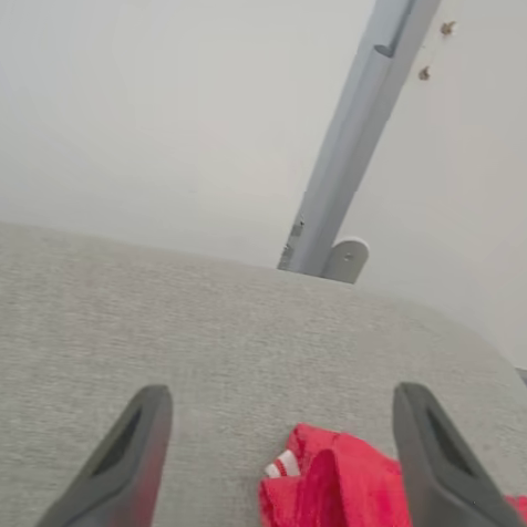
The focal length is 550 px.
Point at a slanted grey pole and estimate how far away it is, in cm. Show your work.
Pixel: (374, 86)
Endpoints: (347, 74), (399, 97)
Apparent span = √((399 - 347)² + (97 - 74)²) = 57 px
Real span ≈ 5.3 cm
Depth = focal length × real span / apparent span = 550 × 5.3 / 57 = 51.1 cm
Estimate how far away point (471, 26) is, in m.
0.466
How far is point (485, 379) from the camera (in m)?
0.362
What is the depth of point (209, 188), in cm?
50.7
